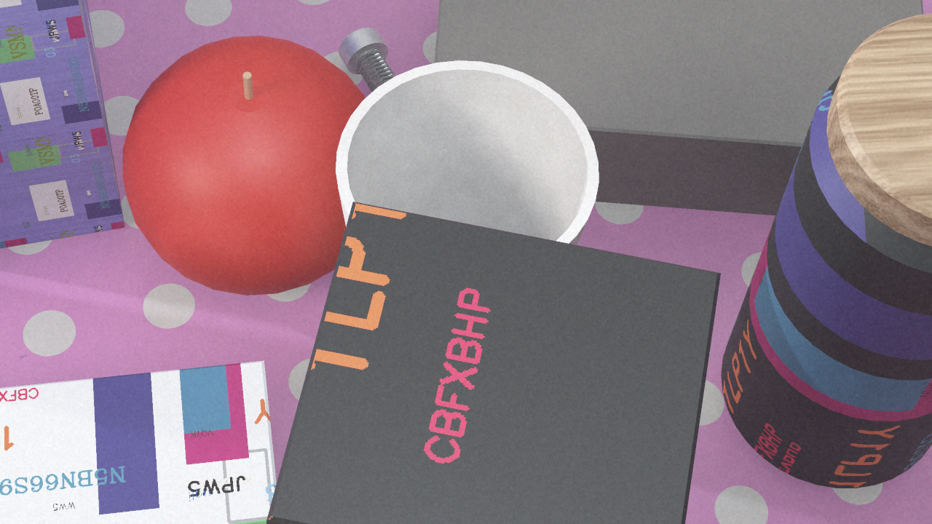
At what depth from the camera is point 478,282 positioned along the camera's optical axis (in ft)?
1.148

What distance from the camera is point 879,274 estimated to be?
0.450 metres

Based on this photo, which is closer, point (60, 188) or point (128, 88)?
point (60, 188)

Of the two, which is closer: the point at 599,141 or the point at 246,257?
the point at 246,257

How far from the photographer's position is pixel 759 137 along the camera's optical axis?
571 millimetres

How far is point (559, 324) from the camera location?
346 mm

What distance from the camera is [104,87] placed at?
619 millimetres

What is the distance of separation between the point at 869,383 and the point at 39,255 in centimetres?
26.5

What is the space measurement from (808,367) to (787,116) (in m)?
0.106

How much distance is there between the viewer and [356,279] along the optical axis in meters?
0.349

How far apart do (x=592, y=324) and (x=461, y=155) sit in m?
0.191

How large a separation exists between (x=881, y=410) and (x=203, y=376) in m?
0.192

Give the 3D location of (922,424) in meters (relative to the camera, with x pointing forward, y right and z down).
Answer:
(0.519, 0.130, 0.046)

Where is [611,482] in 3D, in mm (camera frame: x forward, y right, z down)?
(330, 27, 40)

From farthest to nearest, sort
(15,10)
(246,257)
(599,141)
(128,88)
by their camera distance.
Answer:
(128,88)
(599,141)
(246,257)
(15,10)

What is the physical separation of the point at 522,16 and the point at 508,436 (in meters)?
0.280

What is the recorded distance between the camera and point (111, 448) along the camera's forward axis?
50.9 cm

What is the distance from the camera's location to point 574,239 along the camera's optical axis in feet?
1.566

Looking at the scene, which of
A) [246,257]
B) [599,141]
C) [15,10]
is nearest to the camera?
[15,10]

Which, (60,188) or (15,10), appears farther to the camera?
(60,188)

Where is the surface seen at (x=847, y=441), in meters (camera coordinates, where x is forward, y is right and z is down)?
(0.523, 0.110, 0.052)

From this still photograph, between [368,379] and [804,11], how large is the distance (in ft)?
1.011

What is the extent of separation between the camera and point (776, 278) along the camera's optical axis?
0.496 m
